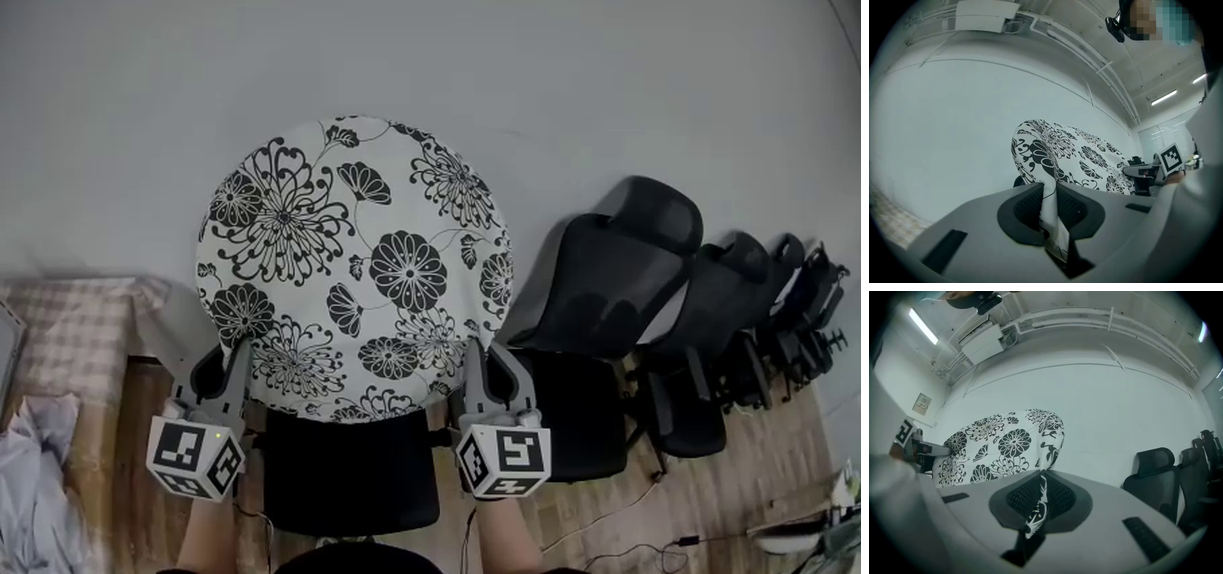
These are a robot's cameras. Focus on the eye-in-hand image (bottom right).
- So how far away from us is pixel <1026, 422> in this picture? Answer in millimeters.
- Somewhere near 178 mm.
